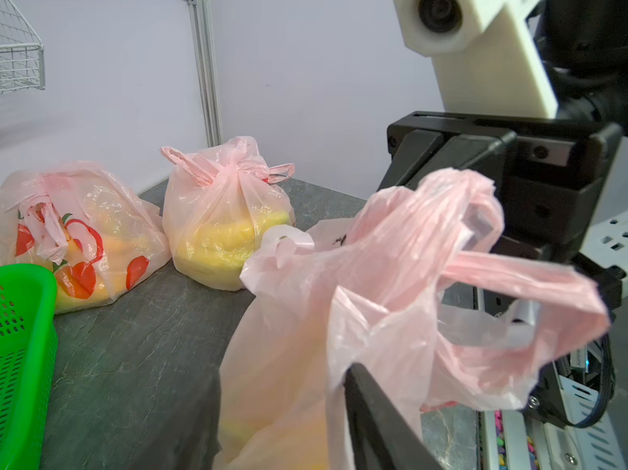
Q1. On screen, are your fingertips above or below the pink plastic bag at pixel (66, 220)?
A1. below

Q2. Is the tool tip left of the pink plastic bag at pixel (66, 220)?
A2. no

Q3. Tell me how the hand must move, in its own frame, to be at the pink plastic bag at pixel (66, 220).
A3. left: 28.5 cm, down: 6.4 cm and forward: 26.5 cm

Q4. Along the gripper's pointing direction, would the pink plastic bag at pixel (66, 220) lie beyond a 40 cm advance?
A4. no

